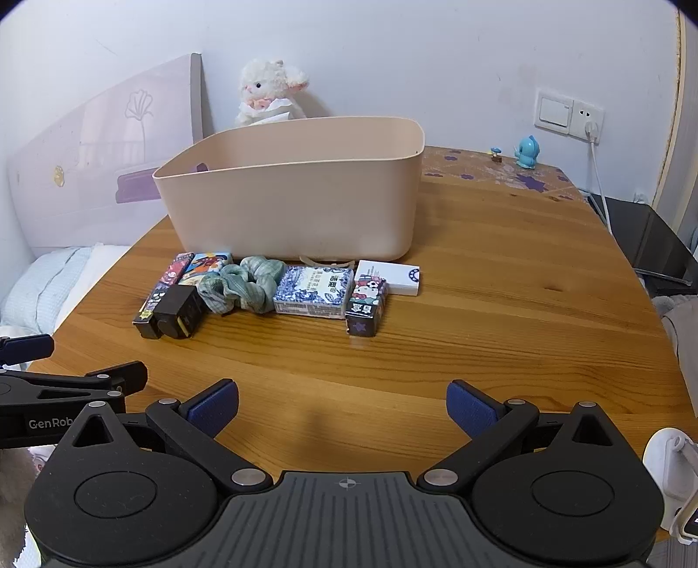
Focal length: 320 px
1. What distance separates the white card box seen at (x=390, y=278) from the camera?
The white card box seen at (x=390, y=278) appears at a camera distance of 30.5 centimeters.
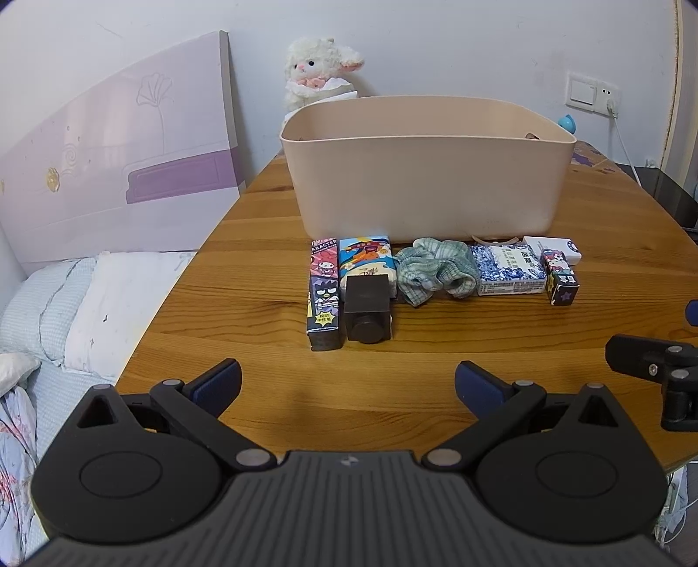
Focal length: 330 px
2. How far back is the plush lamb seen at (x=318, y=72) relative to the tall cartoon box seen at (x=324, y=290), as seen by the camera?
The plush lamb seen at (x=318, y=72) is more remote from the camera than the tall cartoon box seen at (x=324, y=290) by 27.5 centimeters.
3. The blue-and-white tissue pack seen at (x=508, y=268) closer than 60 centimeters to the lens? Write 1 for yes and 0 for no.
1
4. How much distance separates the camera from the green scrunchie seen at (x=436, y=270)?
From the lens, the green scrunchie seen at (x=436, y=270) is about 22.9 centimeters away.
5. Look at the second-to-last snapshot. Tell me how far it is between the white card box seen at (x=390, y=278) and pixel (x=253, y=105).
The estimated distance from pixel (x=253, y=105) to the white card box seen at (x=390, y=278) is 53.1 centimeters.
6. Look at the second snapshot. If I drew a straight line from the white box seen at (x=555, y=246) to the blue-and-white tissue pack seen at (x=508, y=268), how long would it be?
The 3D distance between the white box seen at (x=555, y=246) and the blue-and-white tissue pack seen at (x=508, y=268) comes to 8.2 centimeters.
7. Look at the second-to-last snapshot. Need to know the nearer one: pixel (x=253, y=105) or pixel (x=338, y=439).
In the depth comparison of pixel (x=253, y=105) and pixel (x=338, y=439), the closer one is pixel (x=338, y=439).
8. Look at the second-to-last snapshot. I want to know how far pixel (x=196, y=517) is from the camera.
Relative to the camera, pixel (x=196, y=517) sits at a depth of 4.2 centimeters.
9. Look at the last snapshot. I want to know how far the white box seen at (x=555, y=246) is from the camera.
The distance between the camera and the white box seen at (x=555, y=246) comes out to 28.7 centimeters.
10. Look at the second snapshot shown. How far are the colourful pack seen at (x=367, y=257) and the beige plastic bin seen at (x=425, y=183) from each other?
The actual distance between the colourful pack seen at (x=367, y=257) and the beige plastic bin seen at (x=425, y=183) is close to 8.4 centimeters.
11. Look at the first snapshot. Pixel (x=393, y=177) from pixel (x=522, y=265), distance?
A straight line from pixel (x=393, y=177) to pixel (x=522, y=265) would be 18.5 centimeters long.
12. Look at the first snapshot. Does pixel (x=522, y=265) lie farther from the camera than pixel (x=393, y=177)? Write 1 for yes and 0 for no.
1
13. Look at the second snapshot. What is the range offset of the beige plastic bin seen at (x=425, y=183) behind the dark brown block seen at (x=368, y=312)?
Seen from the camera, the beige plastic bin seen at (x=425, y=183) lies further off than the dark brown block seen at (x=368, y=312) by about 4.4 centimeters.
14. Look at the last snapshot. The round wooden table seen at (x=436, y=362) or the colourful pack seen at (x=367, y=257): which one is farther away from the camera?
Between the colourful pack seen at (x=367, y=257) and the round wooden table seen at (x=436, y=362), the one that lies farther from the camera is the colourful pack.
